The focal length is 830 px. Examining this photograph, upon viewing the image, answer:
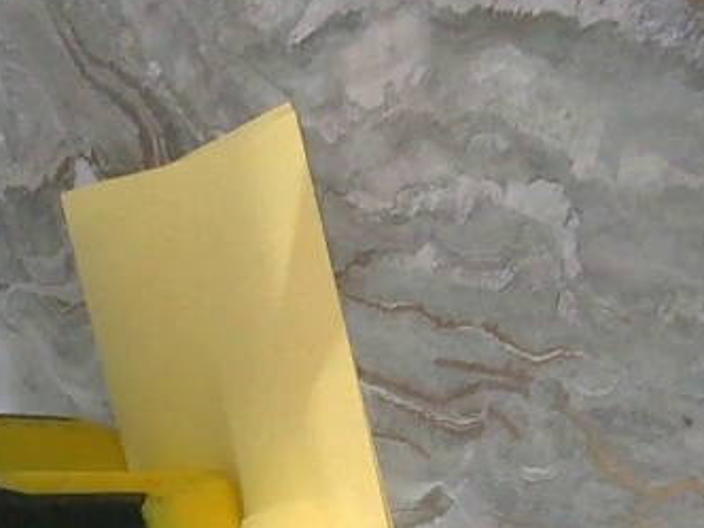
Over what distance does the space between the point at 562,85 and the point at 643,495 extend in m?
0.067

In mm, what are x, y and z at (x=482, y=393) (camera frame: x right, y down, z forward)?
(25, 24, 154)

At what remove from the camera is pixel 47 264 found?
29.2cm

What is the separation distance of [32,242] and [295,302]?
0.148 metres

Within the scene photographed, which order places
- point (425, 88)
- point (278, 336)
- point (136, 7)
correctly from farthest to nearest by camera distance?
1. point (136, 7)
2. point (278, 336)
3. point (425, 88)

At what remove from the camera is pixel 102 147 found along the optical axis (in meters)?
0.247

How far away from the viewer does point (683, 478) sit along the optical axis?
0.126 metres

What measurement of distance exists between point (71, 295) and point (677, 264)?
0.711ft

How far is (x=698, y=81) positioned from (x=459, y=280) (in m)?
0.056

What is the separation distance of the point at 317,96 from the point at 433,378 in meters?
0.063

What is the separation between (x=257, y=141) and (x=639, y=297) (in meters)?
0.098

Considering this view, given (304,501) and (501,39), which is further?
(304,501)

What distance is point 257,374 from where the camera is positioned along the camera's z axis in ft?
0.680

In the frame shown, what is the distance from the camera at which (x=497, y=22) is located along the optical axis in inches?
5.48

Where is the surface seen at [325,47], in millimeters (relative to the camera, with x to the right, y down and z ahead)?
(-5, -43, 170)

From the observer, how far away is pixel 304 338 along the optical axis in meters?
0.191

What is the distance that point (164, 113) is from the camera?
219mm

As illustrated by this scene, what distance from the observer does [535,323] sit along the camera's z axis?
0.468 ft

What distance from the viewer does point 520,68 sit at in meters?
0.137

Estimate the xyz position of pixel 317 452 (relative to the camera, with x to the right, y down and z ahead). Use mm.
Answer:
(-8, 45, 195)

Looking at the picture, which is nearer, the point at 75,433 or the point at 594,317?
the point at 594,317

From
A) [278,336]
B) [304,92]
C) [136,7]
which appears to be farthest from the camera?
[136,7]

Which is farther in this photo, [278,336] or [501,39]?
[278,336]
